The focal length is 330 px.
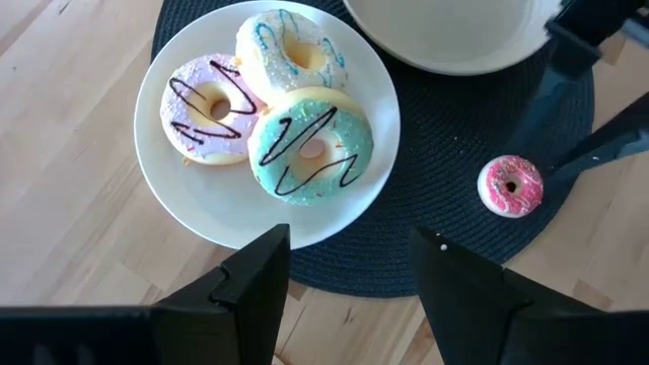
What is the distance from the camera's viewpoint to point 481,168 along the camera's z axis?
0.276 metres

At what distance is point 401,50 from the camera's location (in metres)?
0.262

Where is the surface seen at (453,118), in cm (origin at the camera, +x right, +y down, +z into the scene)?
(10.9, -5.8, 28.1)

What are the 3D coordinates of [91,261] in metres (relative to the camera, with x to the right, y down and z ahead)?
(-0.177, 0.056, 0.244)

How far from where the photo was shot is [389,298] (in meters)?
0.256

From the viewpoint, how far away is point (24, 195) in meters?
0.248

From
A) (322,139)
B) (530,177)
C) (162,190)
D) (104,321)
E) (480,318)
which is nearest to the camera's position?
(104,321)

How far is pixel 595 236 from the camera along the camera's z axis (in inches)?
10.79

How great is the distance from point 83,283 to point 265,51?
21.5cm

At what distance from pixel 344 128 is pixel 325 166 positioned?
0.100ft

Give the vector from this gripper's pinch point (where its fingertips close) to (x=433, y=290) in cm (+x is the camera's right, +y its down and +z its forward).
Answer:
(1.9, 0.9, -2.1)

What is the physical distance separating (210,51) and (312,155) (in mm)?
123

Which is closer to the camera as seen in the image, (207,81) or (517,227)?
(207,81)

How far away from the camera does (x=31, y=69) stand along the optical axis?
0.863 feet

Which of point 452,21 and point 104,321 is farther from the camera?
point 452,21

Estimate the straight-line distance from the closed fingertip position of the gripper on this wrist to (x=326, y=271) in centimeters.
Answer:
15.3

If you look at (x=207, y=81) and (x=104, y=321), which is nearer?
(x=104, y=321)

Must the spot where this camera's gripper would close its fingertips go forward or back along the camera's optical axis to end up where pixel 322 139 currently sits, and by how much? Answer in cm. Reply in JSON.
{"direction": "forward", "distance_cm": 10.1}

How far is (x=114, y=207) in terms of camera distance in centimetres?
25.1

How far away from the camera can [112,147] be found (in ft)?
0.846

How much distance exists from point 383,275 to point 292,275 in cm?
7.1

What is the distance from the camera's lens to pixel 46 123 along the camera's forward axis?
25.7 cm

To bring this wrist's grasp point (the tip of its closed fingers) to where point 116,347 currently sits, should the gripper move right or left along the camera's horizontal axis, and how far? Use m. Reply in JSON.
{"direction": "left", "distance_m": 0.033}

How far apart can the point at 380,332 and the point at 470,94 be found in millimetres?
212

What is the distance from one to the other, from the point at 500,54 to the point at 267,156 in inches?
8.58

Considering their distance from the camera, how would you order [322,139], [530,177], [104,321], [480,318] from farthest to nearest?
[530,177]
[322,139]
[480,318]
[104,321]

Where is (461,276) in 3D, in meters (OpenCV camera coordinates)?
(0.031, 0.021, 0.075)
